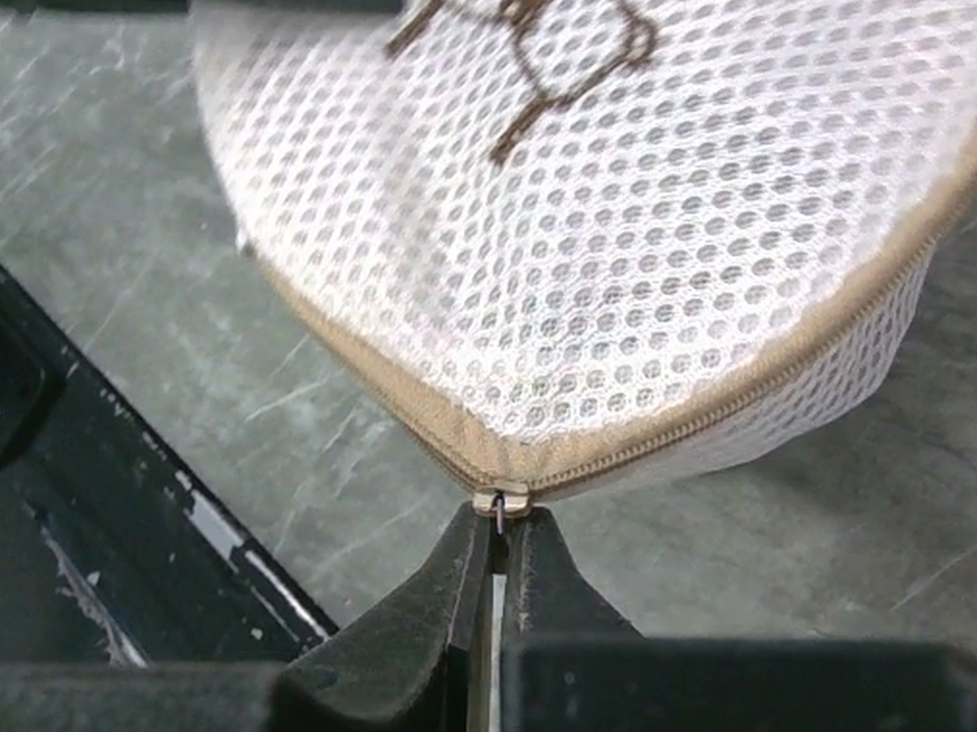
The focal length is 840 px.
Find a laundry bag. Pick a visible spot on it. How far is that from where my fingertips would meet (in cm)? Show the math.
Where the fingertips would meet: pixel (511, 523), depth ≈ 14.9 cm
Laundry bag: pixel (598, 182), depth ≈ 14.4 cm
Forward = object depth - fingertip depth = 14.4 - 14.9 = -0.5 cm
Right of the fingertips ≈ 1.5 cm
Down from the fingertips ≈ -5.9 cm
Straight-line distance = √(forward² + right² + down²) = √((-0.5)² + 1.5² + (-5.9)²) = 6.1 cm
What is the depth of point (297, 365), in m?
0.33
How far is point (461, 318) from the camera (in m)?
0.14
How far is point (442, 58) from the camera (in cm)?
16.2
